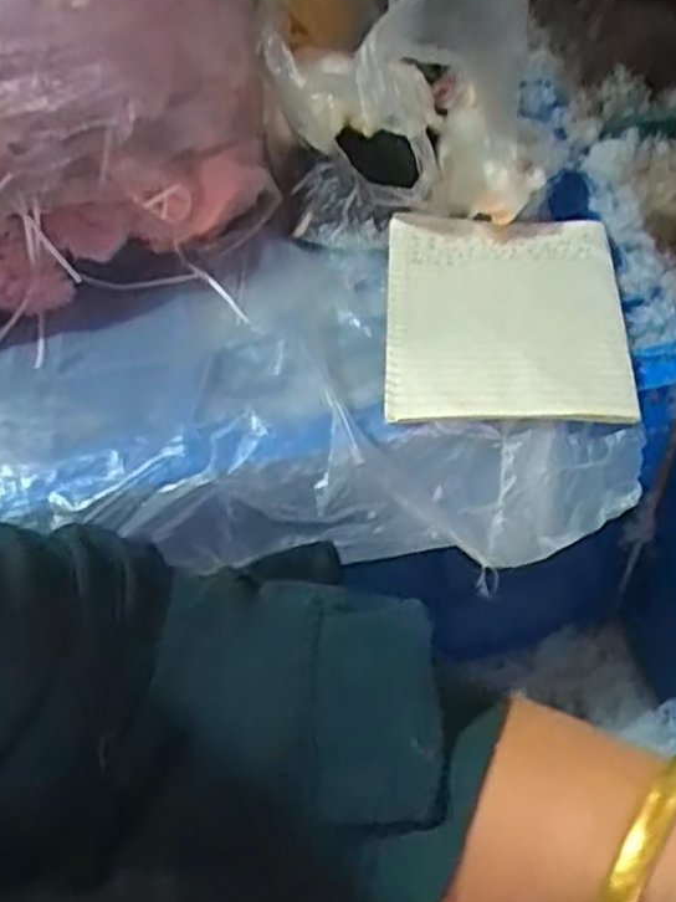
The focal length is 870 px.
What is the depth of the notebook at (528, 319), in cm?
63.4
